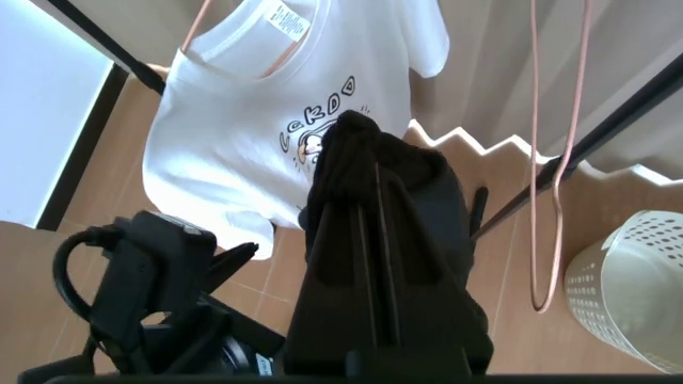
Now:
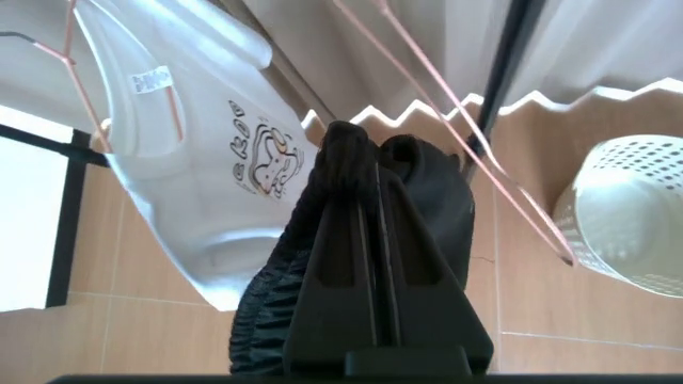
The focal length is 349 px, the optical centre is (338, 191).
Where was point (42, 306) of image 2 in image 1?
[33, 226]
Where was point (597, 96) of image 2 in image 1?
[634, 173]
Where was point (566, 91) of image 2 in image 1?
[609, 160]
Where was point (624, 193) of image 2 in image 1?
[641, 269]
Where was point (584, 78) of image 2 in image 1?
[633, 152]
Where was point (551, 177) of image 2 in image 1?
[572, 235]
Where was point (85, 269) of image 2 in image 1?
[86, 202]
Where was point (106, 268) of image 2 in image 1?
[107, 206]
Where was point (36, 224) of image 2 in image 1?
[52, 144]
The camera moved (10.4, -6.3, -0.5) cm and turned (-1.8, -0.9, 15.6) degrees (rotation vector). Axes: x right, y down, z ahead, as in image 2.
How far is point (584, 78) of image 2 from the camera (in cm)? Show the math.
In image 1: (633, 152)
Lens distortion: small
Without the rotation = (633, 152) rotated by (1.8, 0.9, -15.6) degrees = (621, 60)
Disparity in x = 621 - 584 = 37 px
Pixels from centre = 621 - 338 = 283 px
Depth = (focal length * move right - pixels from centre * move ahead) / disparity = (349 * 10.4 - 283 * (-0.5)) / 37 = (3629.6 - (-141.5)) / 37 = 3771.1 / 37 = 101.9 cm
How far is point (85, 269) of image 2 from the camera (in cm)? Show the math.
In image 1: (86, 202)
Lens distortion: small
Without the rotation = (86, 202) rotated by (1.8, 0.9, -15.6) degrees = (106, 257)
Disparity in x = 106 - 85 = 21 px
Pixels from centre = 106 - 338 = -232 px
Depth = (focal length * move right - pixels from centre * move ahead) / disparity = (349 * 10.4 - (-232) * (-0.5)) / 21 = (3629.6 - 116) / 21 = 3513.6 / 21 = 167.3 cm
